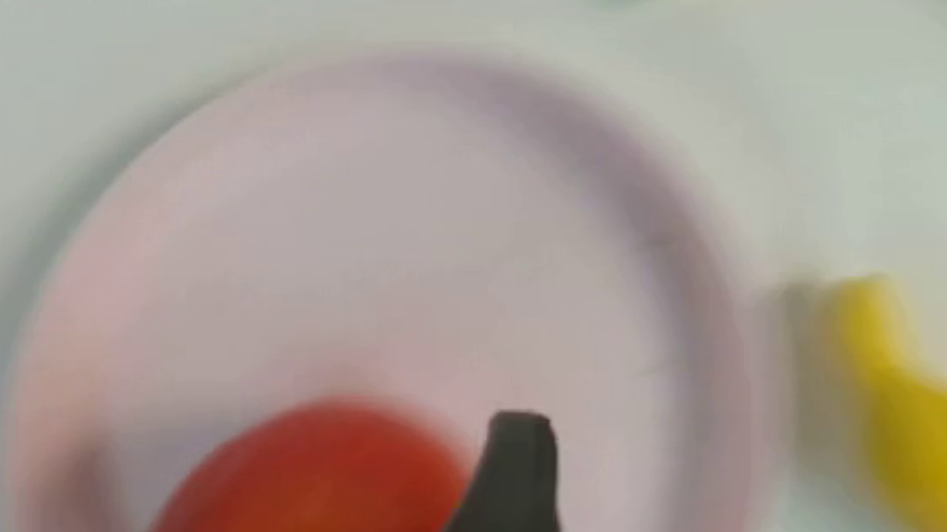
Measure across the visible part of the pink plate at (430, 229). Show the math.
True span ≈ 19.2 cm
Edges: (17, 362), (756, 362)
Span in pixels = 756 - 17 = 739 px
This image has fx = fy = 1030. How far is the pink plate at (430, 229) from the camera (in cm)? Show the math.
Distance from the camera = focal length * true span / span in pixels = 1030 * 19.2 / 739 = 26.8 cm
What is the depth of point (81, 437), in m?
0.283
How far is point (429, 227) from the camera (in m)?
0.271
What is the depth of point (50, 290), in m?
0.273
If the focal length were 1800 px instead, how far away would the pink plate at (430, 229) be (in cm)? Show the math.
Distance from the camera = focal length * true span / span in pixels = 1800 * 19.2 / 739 = 46.8 cm
